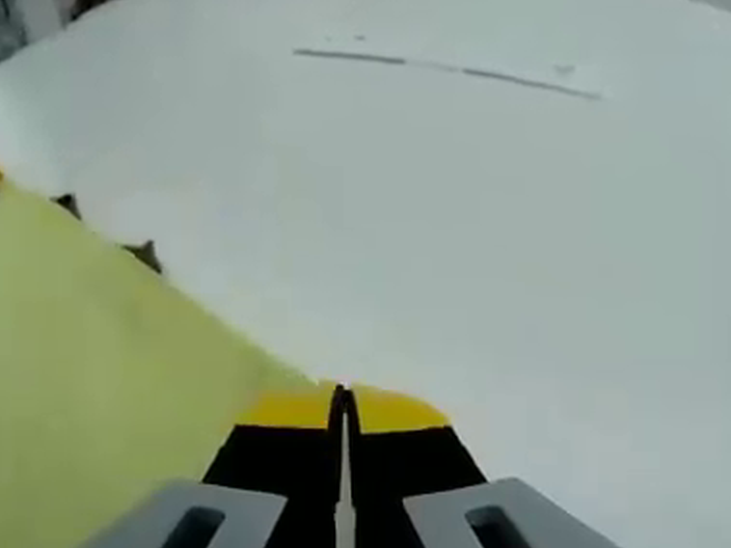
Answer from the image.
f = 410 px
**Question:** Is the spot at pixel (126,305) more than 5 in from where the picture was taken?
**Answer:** Yes

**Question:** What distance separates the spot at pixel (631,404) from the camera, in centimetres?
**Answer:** 12.1 cm

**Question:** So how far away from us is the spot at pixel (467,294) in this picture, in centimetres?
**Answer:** 16.3 cm

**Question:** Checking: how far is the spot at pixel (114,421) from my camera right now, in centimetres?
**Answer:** 13.3 cm

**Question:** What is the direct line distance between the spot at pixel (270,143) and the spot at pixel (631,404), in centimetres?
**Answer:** 24.6 cm

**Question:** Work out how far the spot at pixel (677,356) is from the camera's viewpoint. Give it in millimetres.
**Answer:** 127 mm

